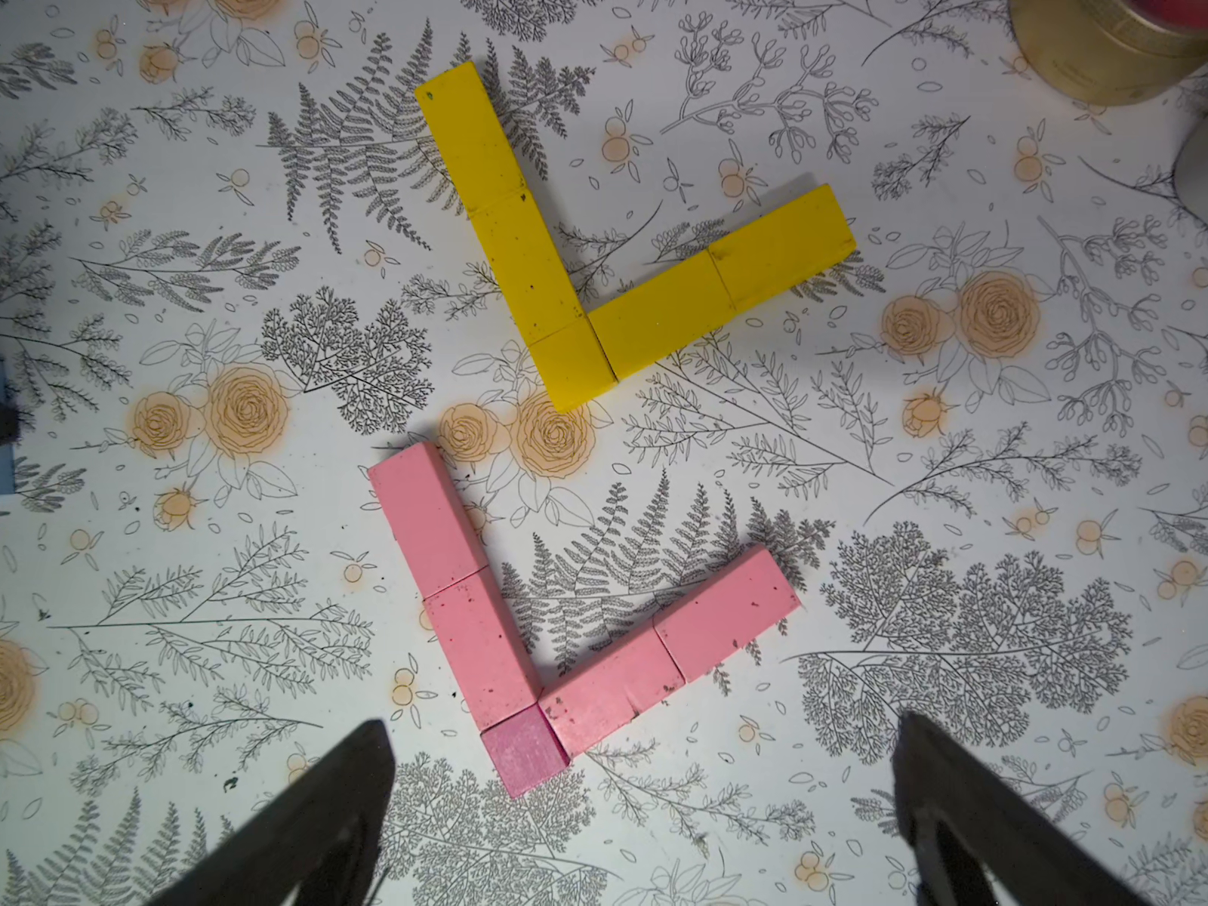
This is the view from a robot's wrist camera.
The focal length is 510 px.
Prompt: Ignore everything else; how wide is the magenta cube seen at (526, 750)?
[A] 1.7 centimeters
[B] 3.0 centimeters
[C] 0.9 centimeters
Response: [B]

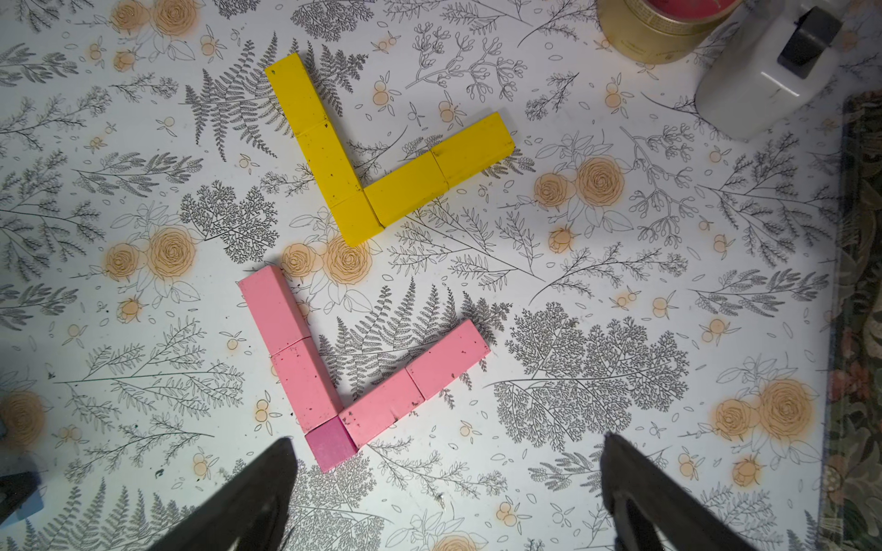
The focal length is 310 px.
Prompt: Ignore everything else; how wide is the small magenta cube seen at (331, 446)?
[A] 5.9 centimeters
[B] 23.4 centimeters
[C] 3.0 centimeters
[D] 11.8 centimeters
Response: [C]

